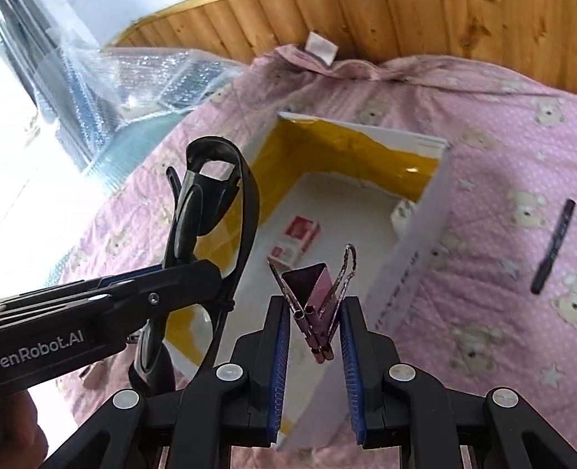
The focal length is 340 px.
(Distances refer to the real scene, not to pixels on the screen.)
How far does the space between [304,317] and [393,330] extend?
0.26 m

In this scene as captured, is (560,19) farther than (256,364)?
Yes

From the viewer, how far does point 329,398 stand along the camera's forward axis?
246mm

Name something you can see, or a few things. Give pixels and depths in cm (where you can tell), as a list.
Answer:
- binder clip (315, 300)
- quilt (537, 406)
- glasses (210, 206)
- black pen (554, 245): 29.8 cm

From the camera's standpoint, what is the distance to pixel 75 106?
0.94 metres

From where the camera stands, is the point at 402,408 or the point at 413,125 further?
the point at 413,125

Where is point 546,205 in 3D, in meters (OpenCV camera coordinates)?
(0.315, -0.032, 0.331)

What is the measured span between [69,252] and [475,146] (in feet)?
2.80

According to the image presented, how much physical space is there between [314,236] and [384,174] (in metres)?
0.12

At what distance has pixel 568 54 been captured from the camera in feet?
0.99

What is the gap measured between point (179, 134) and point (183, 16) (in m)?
0.36

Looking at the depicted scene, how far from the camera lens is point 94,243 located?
2.123ft

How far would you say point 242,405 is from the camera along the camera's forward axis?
0.07 metres

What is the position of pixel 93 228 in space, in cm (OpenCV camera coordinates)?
(-42.7, -0.8, 66.2)

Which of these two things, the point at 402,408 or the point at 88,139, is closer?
the point at 402,408

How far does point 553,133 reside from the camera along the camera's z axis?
1.153 feet

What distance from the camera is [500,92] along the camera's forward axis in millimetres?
409

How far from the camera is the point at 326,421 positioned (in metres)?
0.26
